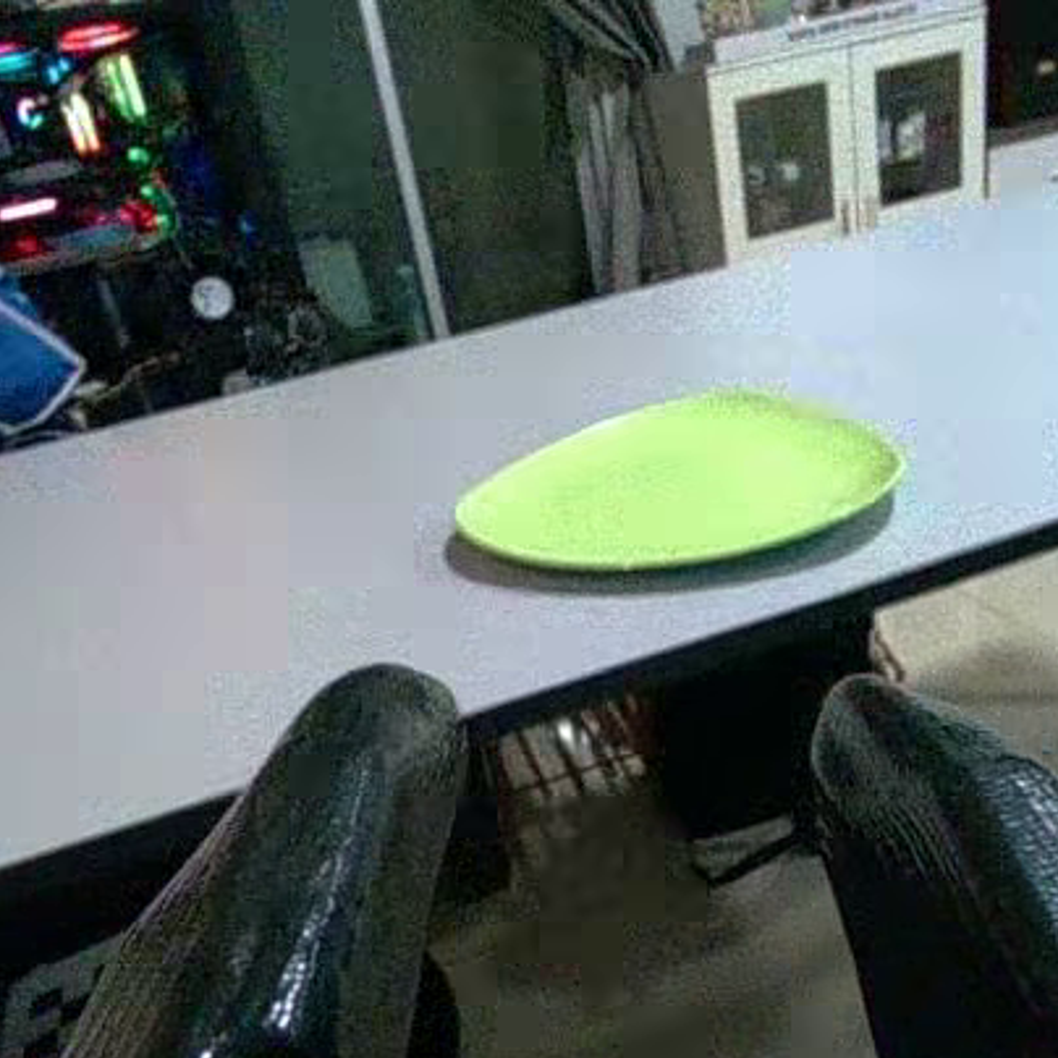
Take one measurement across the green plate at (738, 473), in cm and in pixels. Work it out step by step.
True span ≈ 20.8 cm
Endpoints: (458, 536), (890, 440)
Apparent span = √((890 − 458)² + (536 − 440)²) = 443 px
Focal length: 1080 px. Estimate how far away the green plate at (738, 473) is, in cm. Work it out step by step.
Distance = focal length × true span ÷ apparent span = 1080 × 20.8 ÷ 443 = 50.7 cm
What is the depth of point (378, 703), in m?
0.09
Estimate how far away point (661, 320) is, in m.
0.86
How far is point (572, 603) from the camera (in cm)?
44.0
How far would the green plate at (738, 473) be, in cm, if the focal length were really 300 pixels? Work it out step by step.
Distance = focal length × true span ÷ apparent span = 300 × 20.8 ÷ 443 = 14.1 cm
